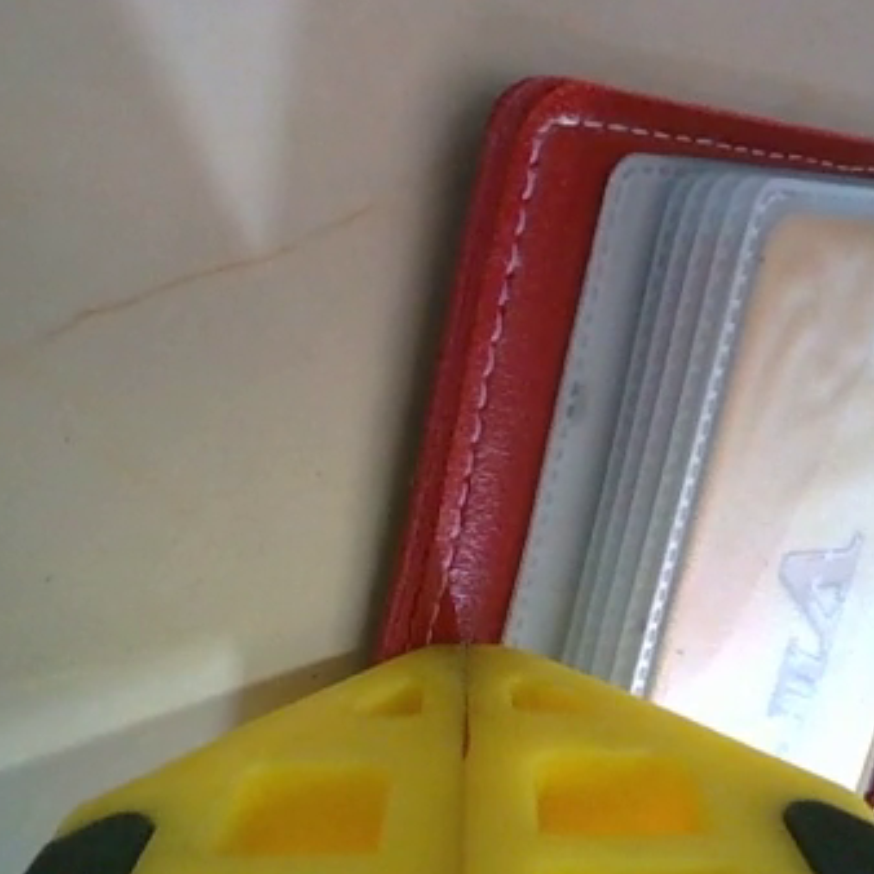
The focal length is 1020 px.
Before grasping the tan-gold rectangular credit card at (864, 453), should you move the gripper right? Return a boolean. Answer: True
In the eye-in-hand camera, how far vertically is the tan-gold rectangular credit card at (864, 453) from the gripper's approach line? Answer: Approximately 1.3 centimetres up.
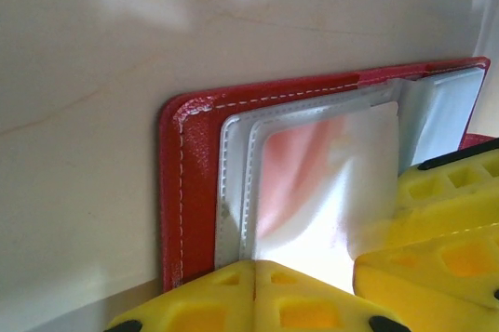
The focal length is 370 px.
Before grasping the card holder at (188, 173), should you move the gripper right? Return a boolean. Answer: False
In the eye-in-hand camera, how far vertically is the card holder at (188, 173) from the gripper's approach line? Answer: Approximately 3.7 centimetres up.
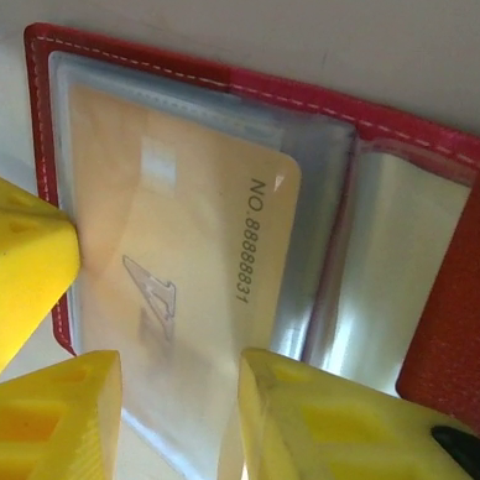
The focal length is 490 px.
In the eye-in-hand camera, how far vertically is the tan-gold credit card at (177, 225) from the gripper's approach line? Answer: Approximately 2.5 centimetres up.
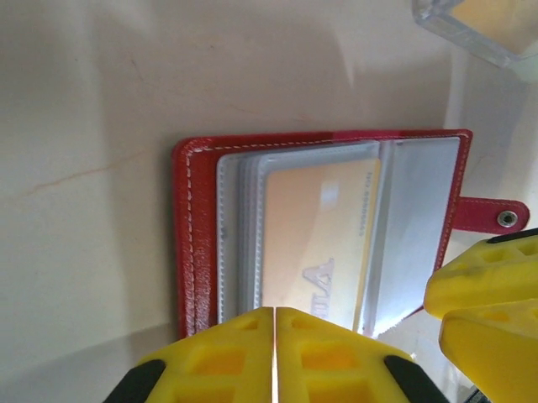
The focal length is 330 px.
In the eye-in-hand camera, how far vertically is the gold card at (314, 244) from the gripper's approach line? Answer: Approximately 1.1 centimetres up.
